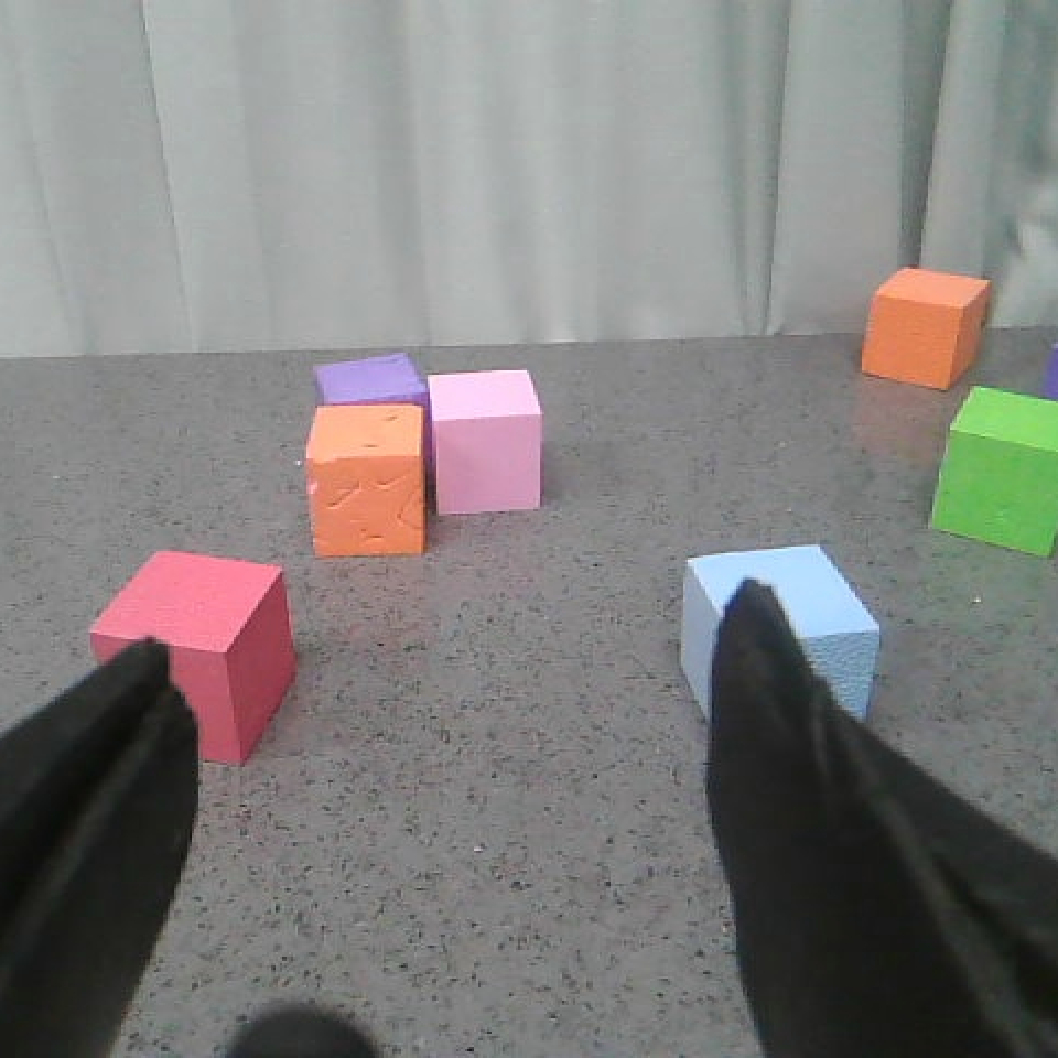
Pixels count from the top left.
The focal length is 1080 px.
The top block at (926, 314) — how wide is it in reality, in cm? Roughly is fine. Around 8 cm, I'd say.
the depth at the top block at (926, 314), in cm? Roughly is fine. 72 cm.
